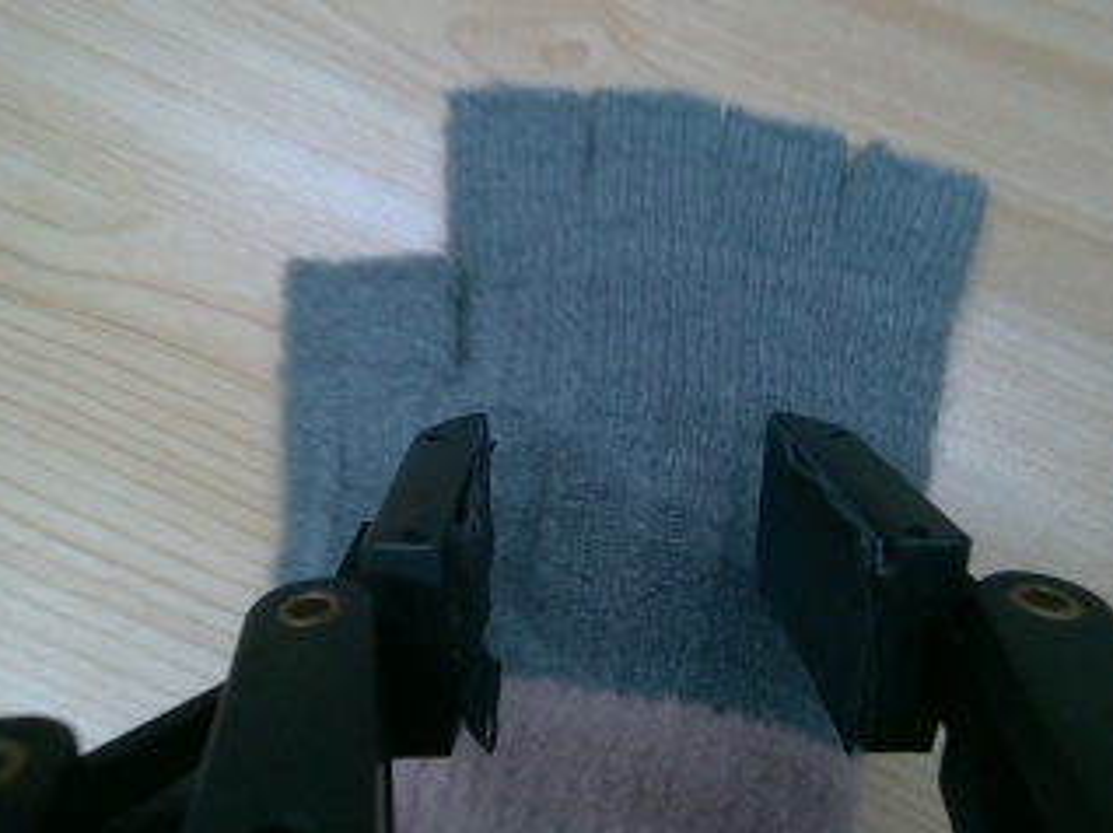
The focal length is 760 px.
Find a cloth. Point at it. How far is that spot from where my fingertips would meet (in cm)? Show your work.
Where the fingertips would meet: at (622, 464), depth ≈ 11.2 cm
Cloth: at (694, 278), depth ≈ 13.8 cm
Ahead = object depth − fingertip depth = 13.8 − 11.2 = 2.6 cm
Right of the fingertips ≈ 1.5 cm
Down from the fingertips ≈ -3.2 cm
Total distance = √(ahead² + right² + down²) = √(2.6² + 1.5² + (-3.2)²) = 4.4 cm
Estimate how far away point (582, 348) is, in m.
0.129
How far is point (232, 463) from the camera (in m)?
0.132
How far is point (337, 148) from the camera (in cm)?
14.7
